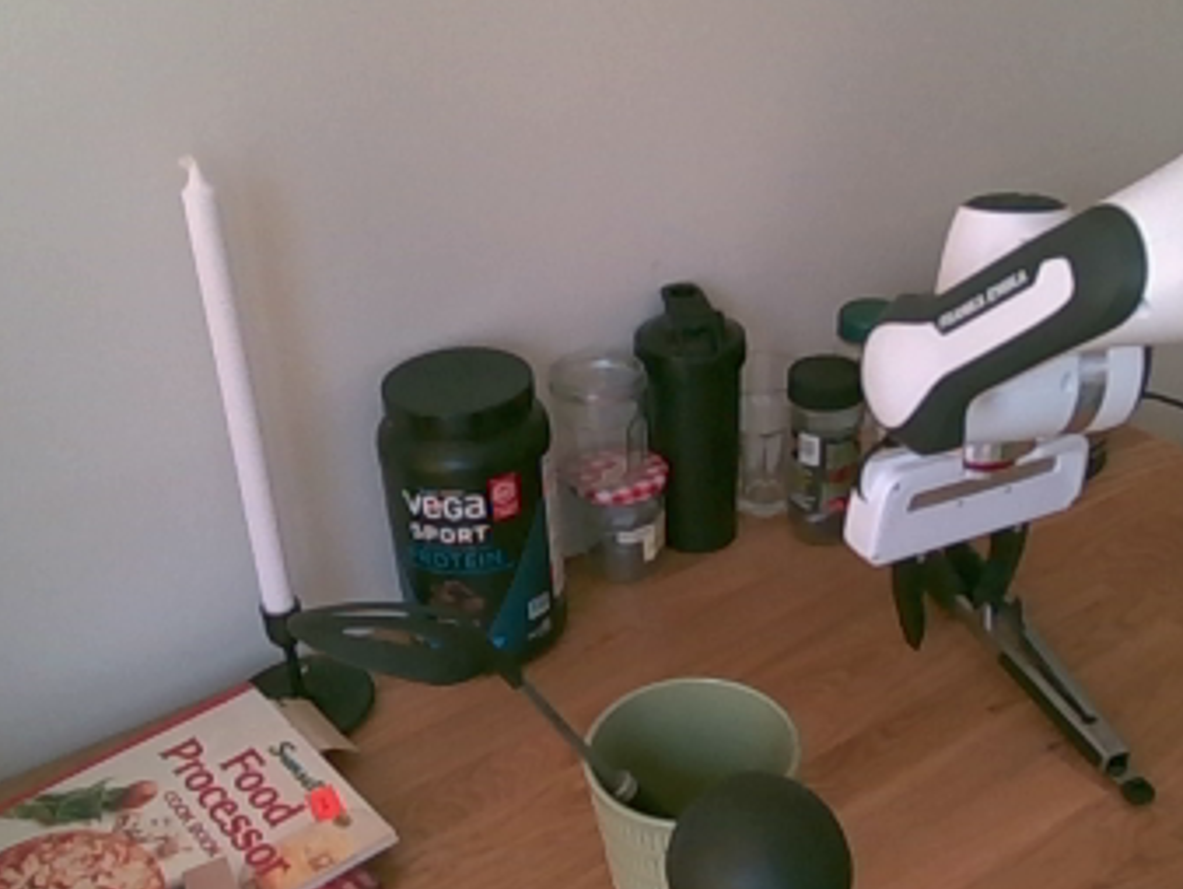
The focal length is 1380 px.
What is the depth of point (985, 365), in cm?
75.1
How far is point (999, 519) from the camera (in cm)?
102.2
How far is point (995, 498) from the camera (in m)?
1.010
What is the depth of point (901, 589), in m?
1.030
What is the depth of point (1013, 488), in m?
1.014
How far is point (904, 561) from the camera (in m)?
1.004
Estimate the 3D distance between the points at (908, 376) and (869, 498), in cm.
17.0
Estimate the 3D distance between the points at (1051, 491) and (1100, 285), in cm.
39.1
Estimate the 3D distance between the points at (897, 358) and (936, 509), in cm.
19.7
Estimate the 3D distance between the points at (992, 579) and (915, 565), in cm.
10.3
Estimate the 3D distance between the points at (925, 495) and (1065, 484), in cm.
13.3
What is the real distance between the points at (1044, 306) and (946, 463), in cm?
27.7
